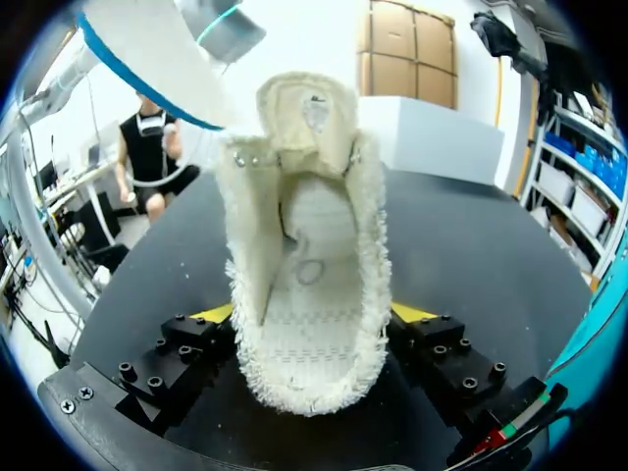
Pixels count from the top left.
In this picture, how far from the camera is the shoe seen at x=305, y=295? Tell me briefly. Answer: Relative to the camera, the shoe seen at x=305, y=295 sits at a depth of 12.3 cm.
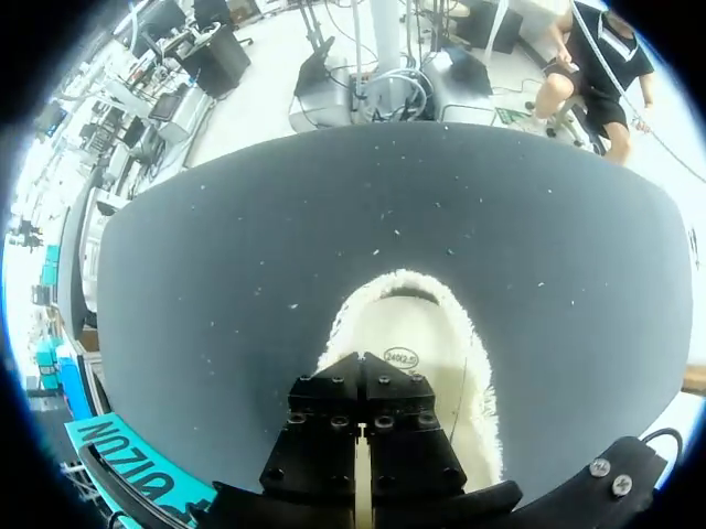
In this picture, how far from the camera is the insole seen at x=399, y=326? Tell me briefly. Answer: Relative to the camera, the insole seen at x=399, y=326 sits at a depth of 10.3 cm.
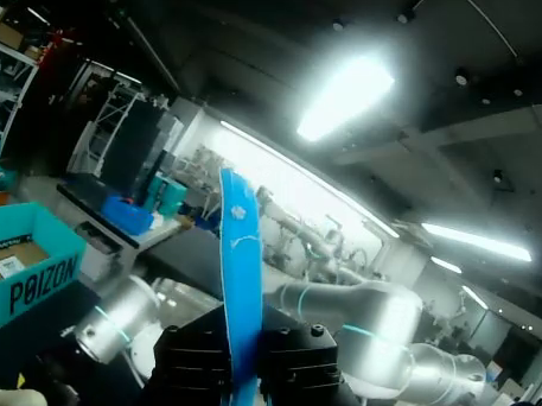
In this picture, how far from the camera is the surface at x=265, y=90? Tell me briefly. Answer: Relative to the camera, the surface at x=265, y=90 sits at a depth of 460.0 cm.
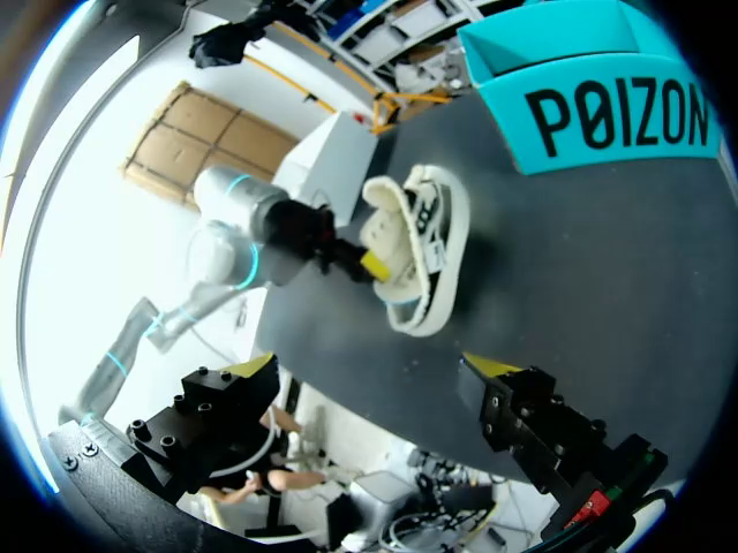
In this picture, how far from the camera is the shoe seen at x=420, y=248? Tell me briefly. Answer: Relative to the camera, the shoe seen at x=420, y=248 sits at a depth of 26.3 cm.
